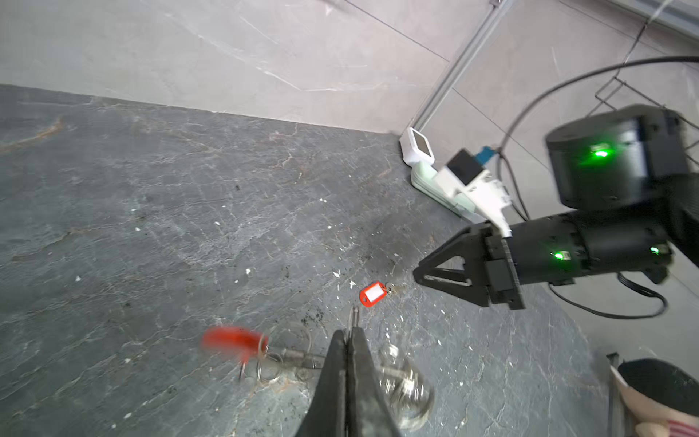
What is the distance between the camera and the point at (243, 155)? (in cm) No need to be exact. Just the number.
39
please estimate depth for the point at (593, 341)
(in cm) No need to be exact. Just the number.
54
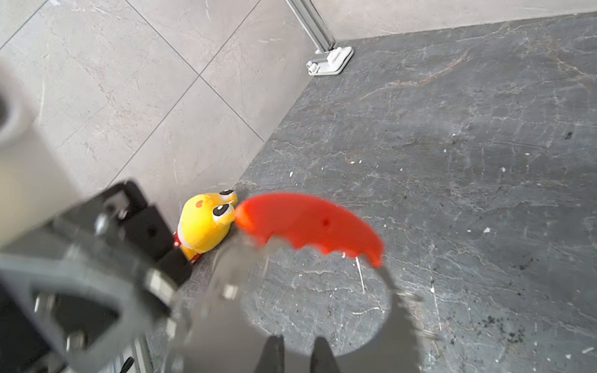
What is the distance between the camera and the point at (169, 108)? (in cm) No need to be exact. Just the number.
66
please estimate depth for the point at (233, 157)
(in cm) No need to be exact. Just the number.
77
